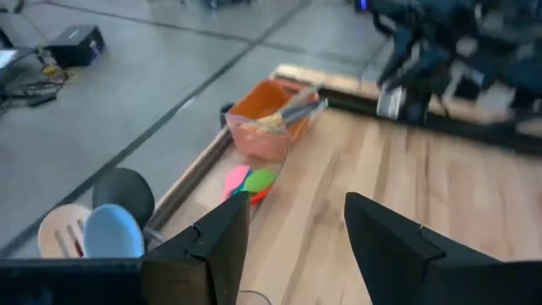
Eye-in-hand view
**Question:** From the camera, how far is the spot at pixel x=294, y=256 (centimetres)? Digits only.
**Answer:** 42.7

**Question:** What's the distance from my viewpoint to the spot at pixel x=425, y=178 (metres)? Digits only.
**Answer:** 0.547

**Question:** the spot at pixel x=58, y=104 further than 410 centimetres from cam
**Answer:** Nope

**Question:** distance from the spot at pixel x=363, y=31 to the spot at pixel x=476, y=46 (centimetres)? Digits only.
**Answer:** 336.2

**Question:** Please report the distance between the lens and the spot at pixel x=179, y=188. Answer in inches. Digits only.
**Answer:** 19.9

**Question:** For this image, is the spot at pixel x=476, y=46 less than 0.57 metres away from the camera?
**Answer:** Yep

